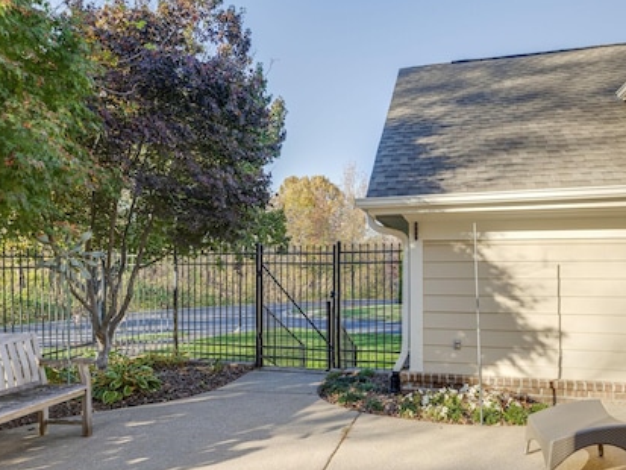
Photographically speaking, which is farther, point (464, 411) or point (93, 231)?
point (93, 231)

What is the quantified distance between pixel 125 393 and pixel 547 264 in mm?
5233

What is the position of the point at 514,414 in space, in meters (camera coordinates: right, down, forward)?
(2.04, 1.82, 4.63)

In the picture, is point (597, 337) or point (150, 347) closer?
point (597, 337)

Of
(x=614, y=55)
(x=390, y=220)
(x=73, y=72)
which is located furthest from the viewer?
(x=614, y=55)

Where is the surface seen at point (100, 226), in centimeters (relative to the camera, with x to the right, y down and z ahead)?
(-325, -11, 754)

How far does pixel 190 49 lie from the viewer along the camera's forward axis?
7663mm

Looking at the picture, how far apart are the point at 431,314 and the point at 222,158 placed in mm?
4009

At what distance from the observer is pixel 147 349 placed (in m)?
8.58

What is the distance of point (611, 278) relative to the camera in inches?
201

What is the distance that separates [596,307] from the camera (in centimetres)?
513

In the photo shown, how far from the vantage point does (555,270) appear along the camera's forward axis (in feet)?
17.2

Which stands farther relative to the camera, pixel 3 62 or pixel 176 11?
pixel 176 11

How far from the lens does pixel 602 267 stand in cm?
513

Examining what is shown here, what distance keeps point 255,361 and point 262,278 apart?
4.46 ft

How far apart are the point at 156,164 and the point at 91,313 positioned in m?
2.41

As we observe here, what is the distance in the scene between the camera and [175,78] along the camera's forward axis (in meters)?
6.89

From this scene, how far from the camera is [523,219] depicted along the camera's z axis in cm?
532

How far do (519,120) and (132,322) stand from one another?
7.30 meters

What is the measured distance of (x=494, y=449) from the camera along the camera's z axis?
3933 mm

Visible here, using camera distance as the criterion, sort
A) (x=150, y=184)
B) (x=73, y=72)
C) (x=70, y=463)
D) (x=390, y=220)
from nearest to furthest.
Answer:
(x=70, y=463), (x=73, y=72), (x=390, y=220), (x=150, y=184)

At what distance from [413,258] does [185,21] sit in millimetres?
4940

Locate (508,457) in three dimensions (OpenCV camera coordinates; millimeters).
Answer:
(1614, 1835, 3763)
